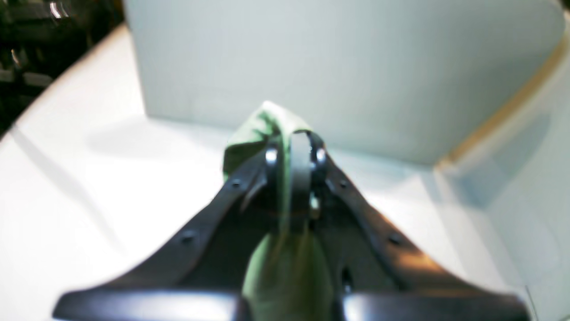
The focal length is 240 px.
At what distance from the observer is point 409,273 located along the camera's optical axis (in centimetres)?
5.3

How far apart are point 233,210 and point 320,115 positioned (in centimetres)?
47.5

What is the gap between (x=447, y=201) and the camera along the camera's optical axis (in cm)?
59.6

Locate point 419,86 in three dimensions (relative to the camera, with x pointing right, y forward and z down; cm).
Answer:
(25.7, 47.8, -15.1)

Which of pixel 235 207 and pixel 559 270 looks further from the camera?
pixel 559 270

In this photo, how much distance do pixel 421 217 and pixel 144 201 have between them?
1.829 ft

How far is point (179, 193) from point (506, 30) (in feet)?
2.07

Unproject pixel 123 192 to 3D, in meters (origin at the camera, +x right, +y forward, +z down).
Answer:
(-0.282, 0.409, 0.050)

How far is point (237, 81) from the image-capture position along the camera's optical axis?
47.0 cm

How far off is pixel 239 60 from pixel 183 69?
108 millimetres

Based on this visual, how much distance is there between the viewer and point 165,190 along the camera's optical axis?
0.43 meters

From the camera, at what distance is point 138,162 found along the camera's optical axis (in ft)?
1.50

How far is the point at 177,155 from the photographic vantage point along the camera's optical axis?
19.33 inches

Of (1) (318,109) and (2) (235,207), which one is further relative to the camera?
(1) (318,109)

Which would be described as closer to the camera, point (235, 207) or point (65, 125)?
point (235, 207)

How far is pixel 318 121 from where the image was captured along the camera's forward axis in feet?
1.77

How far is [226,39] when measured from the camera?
1.350 ft

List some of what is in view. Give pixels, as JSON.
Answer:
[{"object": "t-shirt", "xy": [254, 129]}]
